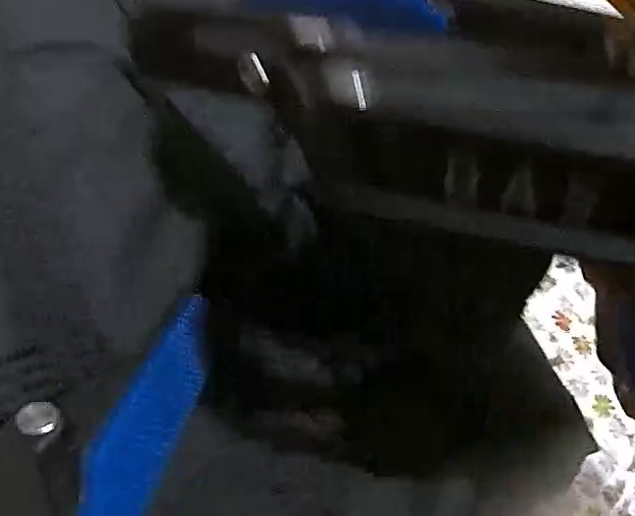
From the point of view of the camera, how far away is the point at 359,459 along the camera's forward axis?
177 millimetres

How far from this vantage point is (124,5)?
18.1 centimetres

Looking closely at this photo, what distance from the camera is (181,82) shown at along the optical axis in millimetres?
110

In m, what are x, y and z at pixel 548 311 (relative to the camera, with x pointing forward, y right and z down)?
(0.267, 0.106, 0.027)

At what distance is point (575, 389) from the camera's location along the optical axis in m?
0.250

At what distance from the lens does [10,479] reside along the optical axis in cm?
7.2

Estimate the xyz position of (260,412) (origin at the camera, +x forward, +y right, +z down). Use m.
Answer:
(0.174, -0.017, 0.046)

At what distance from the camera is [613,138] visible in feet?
0.185

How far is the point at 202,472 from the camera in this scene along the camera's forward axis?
0.157 metres

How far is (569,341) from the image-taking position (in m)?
0.263

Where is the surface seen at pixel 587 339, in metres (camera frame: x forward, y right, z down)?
(0.269, 0.127, 0.043)

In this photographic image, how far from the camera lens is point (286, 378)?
182mm
